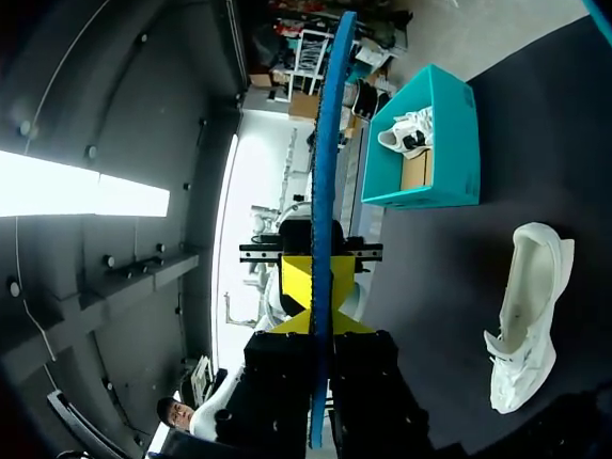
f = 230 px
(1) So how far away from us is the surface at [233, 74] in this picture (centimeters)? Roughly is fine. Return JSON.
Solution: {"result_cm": 351}
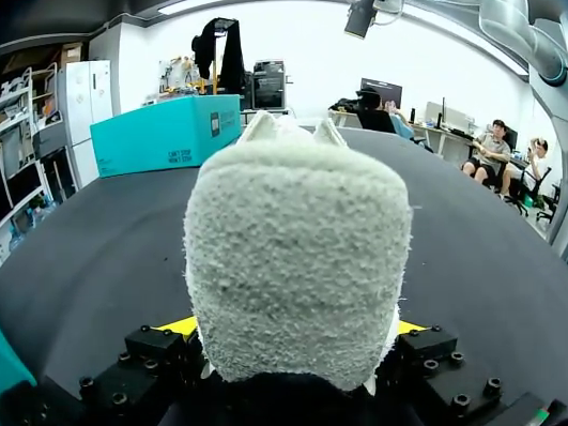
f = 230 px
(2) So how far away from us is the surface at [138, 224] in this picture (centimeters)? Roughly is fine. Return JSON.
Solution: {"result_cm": 23}
